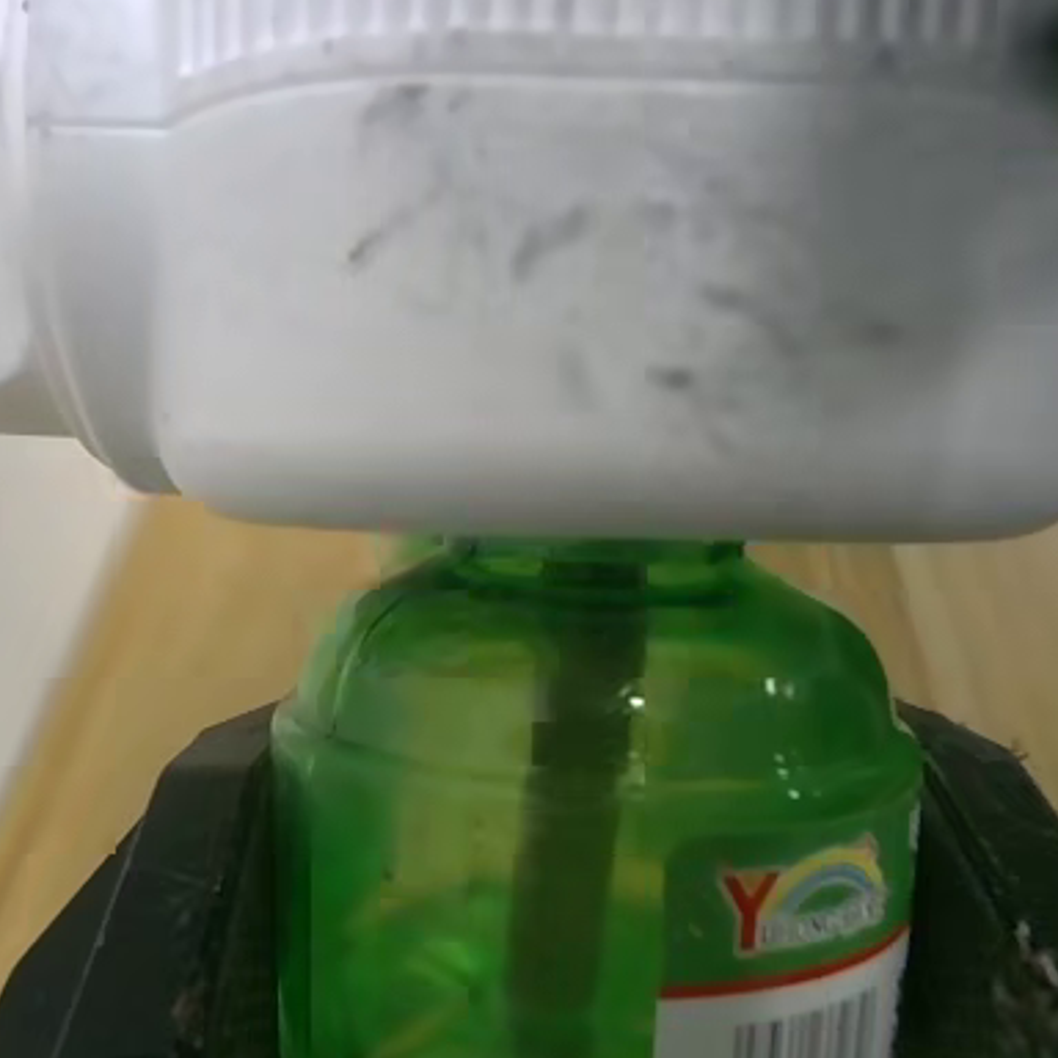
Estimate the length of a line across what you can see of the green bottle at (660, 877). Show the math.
True size ≈ 4.1 cm
Opposite edges: (282, 877), (910, 877)
Size in the image = 910 − 282 = 628 px
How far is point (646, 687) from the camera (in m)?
0.065
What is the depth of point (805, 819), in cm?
6.4
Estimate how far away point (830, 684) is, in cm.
6.9
